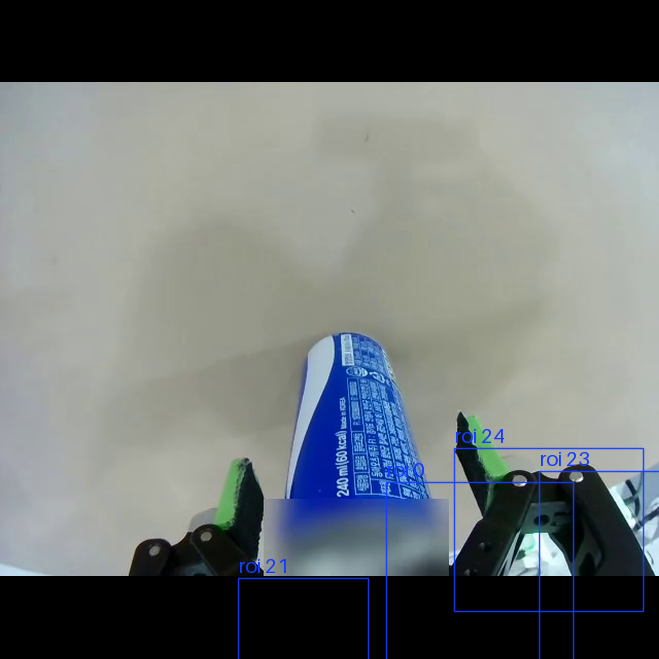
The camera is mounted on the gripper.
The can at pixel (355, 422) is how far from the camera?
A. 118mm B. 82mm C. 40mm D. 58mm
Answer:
A
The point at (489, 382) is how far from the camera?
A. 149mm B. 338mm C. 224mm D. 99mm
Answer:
C
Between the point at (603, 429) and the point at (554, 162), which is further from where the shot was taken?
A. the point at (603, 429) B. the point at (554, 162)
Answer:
A
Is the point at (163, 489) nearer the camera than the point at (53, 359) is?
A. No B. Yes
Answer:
A
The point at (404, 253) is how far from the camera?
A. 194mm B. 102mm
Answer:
A
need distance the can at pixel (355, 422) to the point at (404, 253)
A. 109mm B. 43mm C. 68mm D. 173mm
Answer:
A
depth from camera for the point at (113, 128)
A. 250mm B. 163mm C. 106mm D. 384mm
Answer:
B
